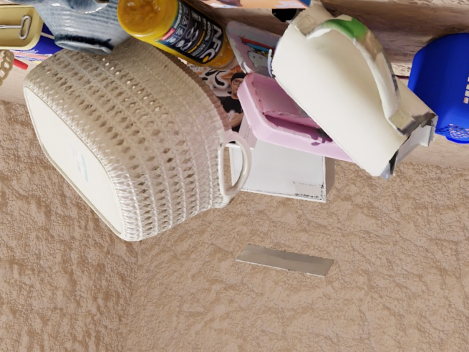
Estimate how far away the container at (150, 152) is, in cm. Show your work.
Endpoints: (67, 49), (180, 224)
True size ~ 22.7 cm
Size in pixels = sqrt((180 - 67)**2 + (224 - 49)**2) = 208 px
Focal length ~ 660 px
Distance = focal length * true size / size in pixels = 660 * 22.7 / 208 = 72.0 cm
